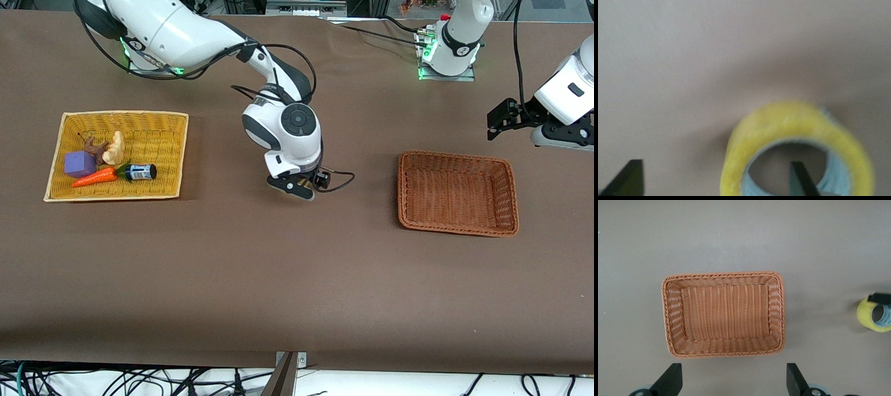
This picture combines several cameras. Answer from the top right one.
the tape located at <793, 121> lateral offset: Right: 5 cm
